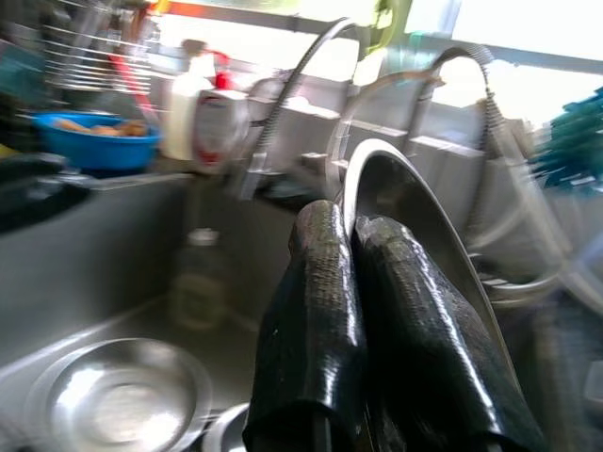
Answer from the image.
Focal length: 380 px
> Can you estimate how far the spot at (175,144) is from the spot at (422,215), in centimetres? Tell me briefly.
Straight line: 52.4 cm.
> Please tell me the depth of the spot at (408,143) as seen from the camera. Measure in centimetres. Tell me briefly.
Looks like 50.5 cm.
> How far is the spot at (422,215) from where the picture was taken, in centimetres? Tell me briefly.
Close to 19.9 cm.
> depth of the spot at (193,146)
Measure in centimetres. Tell me briefly.
62.1 cm.
